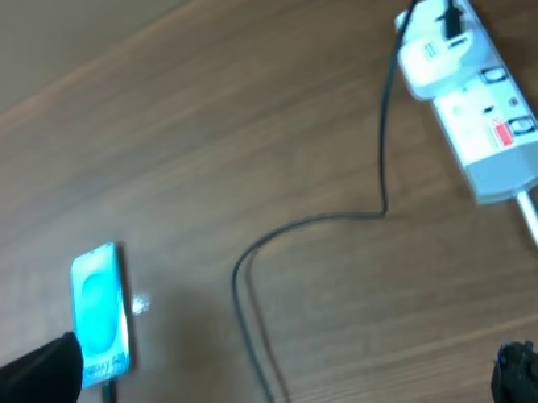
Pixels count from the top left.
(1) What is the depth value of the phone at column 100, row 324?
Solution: 461 mm
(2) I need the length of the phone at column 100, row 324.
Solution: 144 mm
